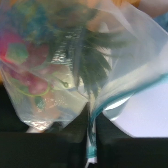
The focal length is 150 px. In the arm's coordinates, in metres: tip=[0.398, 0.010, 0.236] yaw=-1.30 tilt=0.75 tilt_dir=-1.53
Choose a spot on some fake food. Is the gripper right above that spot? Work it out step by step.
Fake food: at (25, 64)
Spot straight below the gripper: (4, 12)
Gap right in the image ≈ -0.020 m, ignoring height (the point only appears right of the landing spot because of the viewpoint)
Gap up in the image ≈ -0.037 m
Image right, in the arm's axes = (cos(yaw), sin(yaw)) = (cos(-1.30), sin(-1.30)) = (0.267, -0.964)
Image up, in the arm's axes = (-sin(yaw), cos(yaw)) = (0.964, 0.267)
Move = gap right * image right + gap up * image up = -0.020 * (0.267, -0.964) + (-0.037) * (0.964, 0.267) = (-0.041, 0.009) m
New position = tip + move = (0.398, 0.010) + (-0.041, 0.009) = (0.357, 0.019) m
Distance to move = sqrt((-0.041)^2 + 0.009^2) = 0.042 m
Lined up (within 0.02 m)? 0.042 >= 0.02, so no
